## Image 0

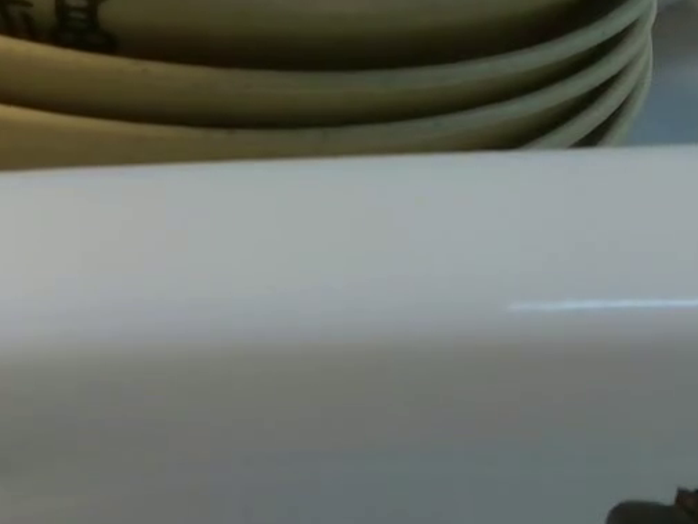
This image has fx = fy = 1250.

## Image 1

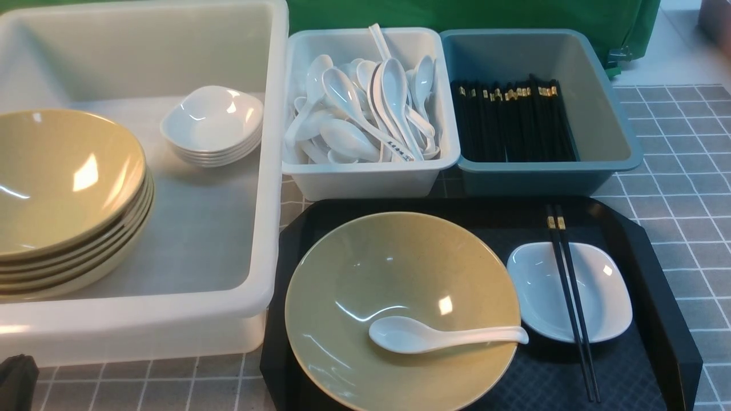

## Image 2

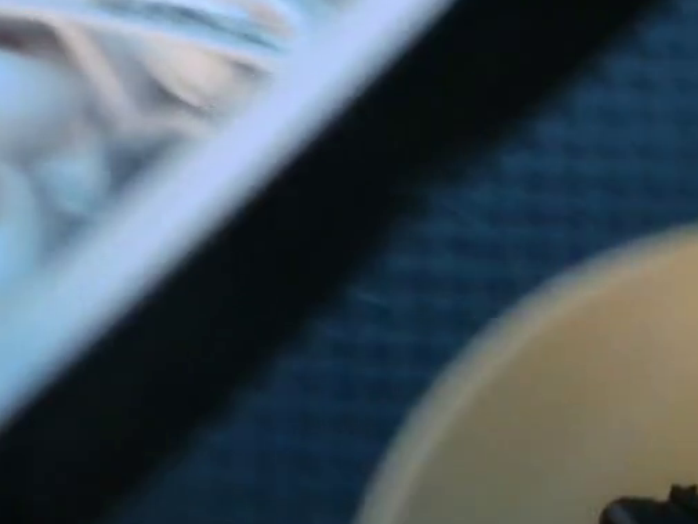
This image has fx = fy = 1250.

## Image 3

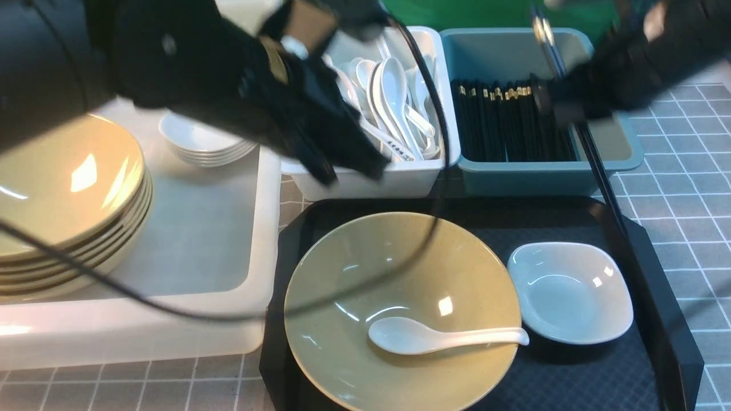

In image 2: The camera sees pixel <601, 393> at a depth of 0.284 metres.
